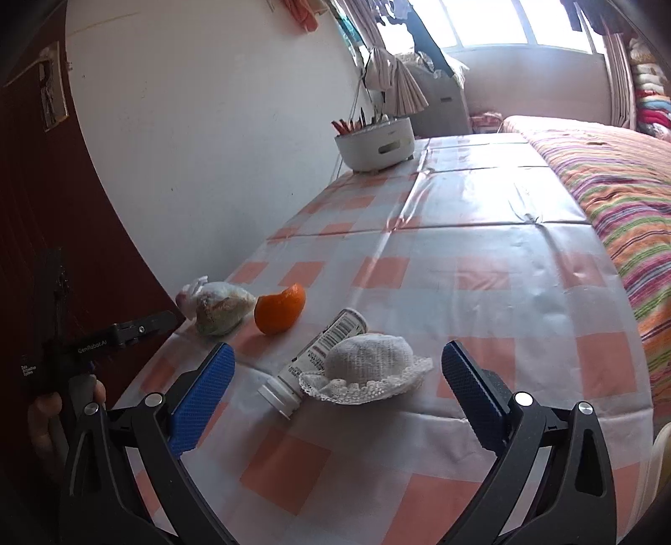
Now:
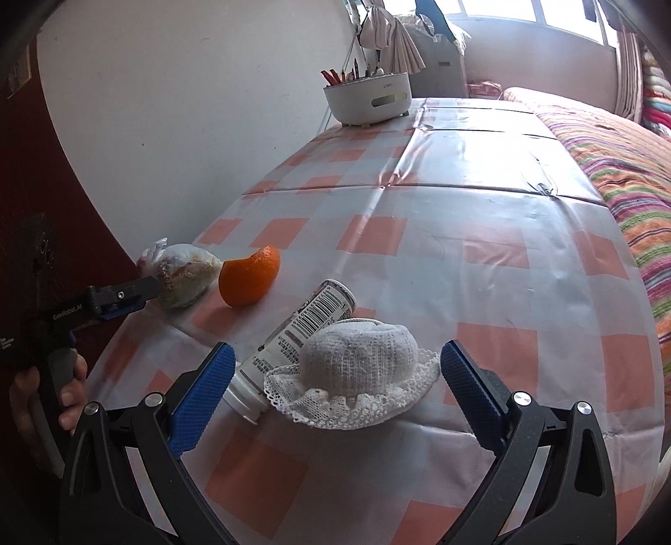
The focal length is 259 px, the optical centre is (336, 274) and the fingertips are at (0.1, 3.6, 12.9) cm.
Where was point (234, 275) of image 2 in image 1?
[268, 308]
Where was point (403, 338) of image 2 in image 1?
[399, 344]
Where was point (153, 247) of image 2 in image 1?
[195, 283]
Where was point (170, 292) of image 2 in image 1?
[209, 322]
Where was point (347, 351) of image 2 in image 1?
[359, 351]
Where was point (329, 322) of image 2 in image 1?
[346, 337]
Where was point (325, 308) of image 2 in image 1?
[343, 329]
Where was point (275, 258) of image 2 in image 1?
[301, 294]
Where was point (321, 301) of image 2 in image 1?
[340, 324]
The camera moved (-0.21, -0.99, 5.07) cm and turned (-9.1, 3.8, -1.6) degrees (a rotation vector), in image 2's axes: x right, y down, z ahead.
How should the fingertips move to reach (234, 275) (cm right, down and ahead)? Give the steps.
Match in image 1: (268, 308)
Lens distortion: too large to triangulate
Depth by eye ≈ 20.4 cm
Right of the camera ≈ -8.6 cm
Down from the camera ≈ 0.1 cm
Offset = (right, down, depth) - fingertips = (-8.6, 0.1, 20.4) - (0.1, 3.6, 12.9) = (-8.7, -3.5, 7.5) cm
Is that point where the fingertips would close? no
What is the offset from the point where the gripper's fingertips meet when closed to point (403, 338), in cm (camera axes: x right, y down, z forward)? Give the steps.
Match in image 1: (399, 344)
Lens distortion: small
Without the rotation = (399, 344) rotated by (9.1, -3.8, 1.6) degrees = (378, 302)
Shift in y = 302 - 338 = -36 px
Pixels from centre = 302 - 274 = 28 px
Depth = (focal length · move down - pixels from centre · move ahead) / shift = (259 · (-0.99) - 28 · 5.07) / (-36) = (-256.41 - 141.96) / (-36) = -398.37 / (-36) = 11.1 cm
Right of the camera ≈ 3.0 cm
Down from the camera ≈ 2.9 cm
Offset = (right, down, depth) - fingertips = (3.0, 2.9, 11.1) - (0.1, 3.6, 12.9) = (2.9, -0.7, -1.8) cm
Is that point where the fingertips would close? maybe
